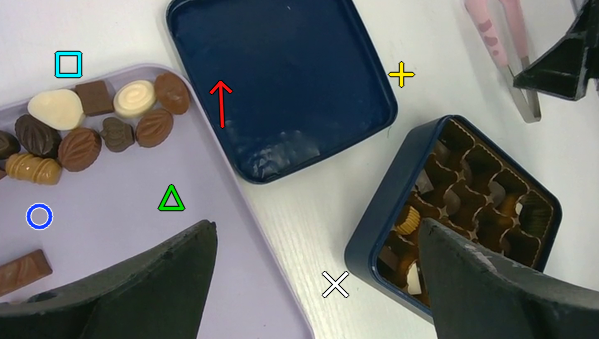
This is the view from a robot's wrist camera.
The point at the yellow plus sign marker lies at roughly 400 mm from the camera.
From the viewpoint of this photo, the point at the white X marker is 346 mm away.
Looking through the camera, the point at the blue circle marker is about 281 mm away.
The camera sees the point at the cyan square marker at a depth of 303 mm.
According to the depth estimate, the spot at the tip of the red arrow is 336 mm from the camera.
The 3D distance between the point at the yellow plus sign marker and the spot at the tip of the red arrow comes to 200 mm.
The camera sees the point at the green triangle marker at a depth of 311 mm.
